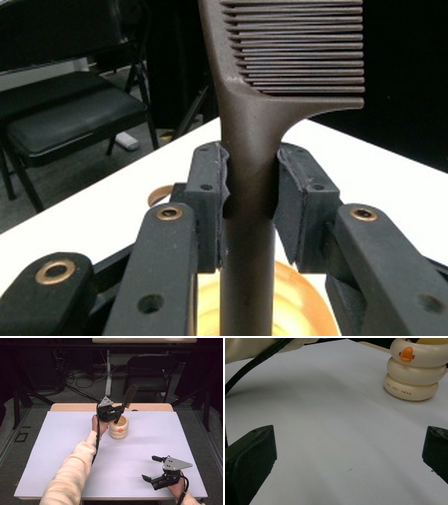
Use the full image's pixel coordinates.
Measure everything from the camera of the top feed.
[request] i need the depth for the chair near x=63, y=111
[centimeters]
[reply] Maybe 89.8 centimeters.
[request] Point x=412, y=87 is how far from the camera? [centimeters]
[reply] Approximately 81.3 centimeters.
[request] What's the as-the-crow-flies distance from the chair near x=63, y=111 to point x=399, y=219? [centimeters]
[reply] They're about 90.8 centimeters apart.
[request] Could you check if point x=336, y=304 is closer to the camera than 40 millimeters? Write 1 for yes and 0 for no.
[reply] 0
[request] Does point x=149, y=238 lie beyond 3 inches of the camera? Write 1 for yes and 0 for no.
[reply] 0
